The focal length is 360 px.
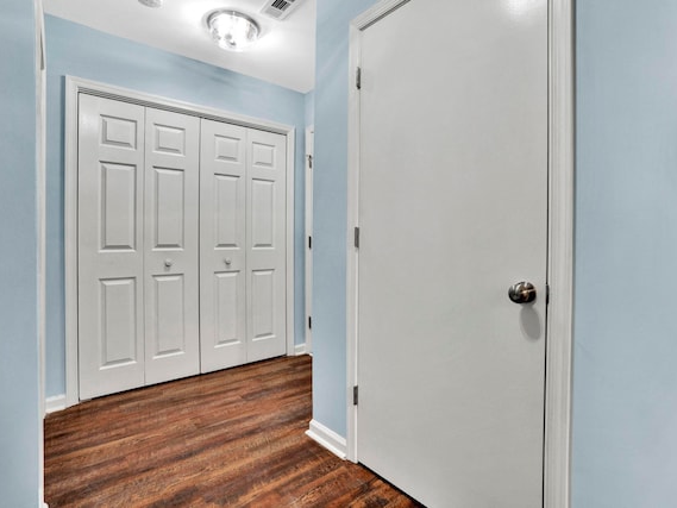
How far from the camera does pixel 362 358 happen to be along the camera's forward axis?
1.67 meters

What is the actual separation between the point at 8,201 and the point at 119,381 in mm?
1832

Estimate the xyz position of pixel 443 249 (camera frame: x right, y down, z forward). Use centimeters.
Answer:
(39, -2, 132)

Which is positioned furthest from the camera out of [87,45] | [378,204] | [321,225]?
[87,45]

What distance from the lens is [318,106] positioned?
1920 mm

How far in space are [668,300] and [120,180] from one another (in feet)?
9.38

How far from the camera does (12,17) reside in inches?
41.8

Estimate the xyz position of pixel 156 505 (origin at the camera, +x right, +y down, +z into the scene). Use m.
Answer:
(-0.71, 0.99, 1.41)

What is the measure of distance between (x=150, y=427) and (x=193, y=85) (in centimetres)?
238

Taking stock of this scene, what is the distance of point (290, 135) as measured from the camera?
10.7 ft

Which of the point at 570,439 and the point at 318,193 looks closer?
the point at 570,439

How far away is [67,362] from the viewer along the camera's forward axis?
7.51ft

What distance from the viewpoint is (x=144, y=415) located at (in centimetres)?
217

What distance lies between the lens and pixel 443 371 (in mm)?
1333

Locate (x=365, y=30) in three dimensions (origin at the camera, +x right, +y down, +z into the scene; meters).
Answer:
(0.12, -1.02, 1.63)

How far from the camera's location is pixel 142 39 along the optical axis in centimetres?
248

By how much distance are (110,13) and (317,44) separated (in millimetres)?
1356

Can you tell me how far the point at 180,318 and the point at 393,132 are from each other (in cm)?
213

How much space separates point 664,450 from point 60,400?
9.62 feet

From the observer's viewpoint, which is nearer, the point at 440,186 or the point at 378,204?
the point at 440,186

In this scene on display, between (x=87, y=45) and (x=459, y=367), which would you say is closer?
(x=459, y=367)

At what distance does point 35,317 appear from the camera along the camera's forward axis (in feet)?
3.70

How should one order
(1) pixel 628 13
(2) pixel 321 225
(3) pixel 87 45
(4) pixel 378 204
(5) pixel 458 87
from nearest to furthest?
(1) pixel 628 13, (5) pixel 458 87, (4) pixel 378 204, (2) pixel 321 225, (3) pixel 87 45
